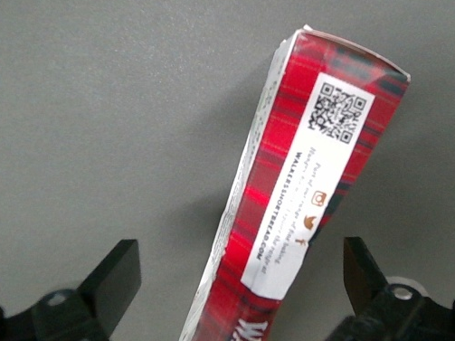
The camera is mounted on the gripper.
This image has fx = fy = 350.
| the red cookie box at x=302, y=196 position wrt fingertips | 2.4 cm right / 4.0 cm up / 4.8 cm back |
